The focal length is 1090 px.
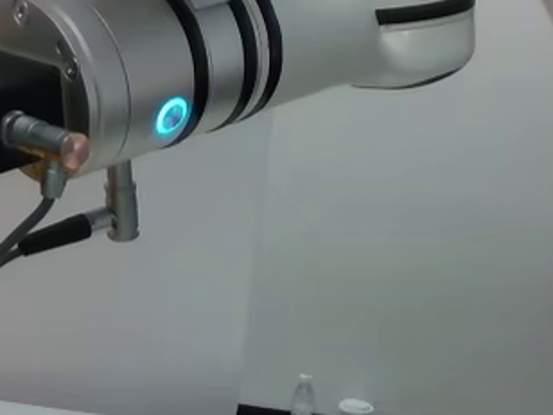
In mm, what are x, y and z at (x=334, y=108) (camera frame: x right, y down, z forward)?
(138, -235, 2646)

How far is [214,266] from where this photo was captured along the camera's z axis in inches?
29.71

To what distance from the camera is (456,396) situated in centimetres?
280.4

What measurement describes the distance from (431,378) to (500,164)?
0.568 meters

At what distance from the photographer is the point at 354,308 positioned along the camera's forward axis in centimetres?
276.0

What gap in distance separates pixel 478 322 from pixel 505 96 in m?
0.561

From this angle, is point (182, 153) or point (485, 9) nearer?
point (182, 153)

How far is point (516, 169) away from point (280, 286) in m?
0.630

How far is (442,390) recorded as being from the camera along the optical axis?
2.804 m

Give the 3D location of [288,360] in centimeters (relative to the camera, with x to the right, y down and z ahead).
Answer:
(3.1, 39.3, 280.4)

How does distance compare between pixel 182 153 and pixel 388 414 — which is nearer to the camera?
pixel 182 153

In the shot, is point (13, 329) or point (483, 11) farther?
point (483, 11)

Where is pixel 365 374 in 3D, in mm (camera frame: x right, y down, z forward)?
(227, 428, 2801)

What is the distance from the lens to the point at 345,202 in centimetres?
269.9

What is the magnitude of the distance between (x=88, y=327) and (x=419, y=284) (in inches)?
80.19

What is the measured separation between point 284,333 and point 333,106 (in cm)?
58.9

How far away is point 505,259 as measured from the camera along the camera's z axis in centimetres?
271.3

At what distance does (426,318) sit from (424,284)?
9.0 cm

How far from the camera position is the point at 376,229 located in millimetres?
2711

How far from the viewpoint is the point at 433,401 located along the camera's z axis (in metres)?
2.811

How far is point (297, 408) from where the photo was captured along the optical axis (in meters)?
2.832
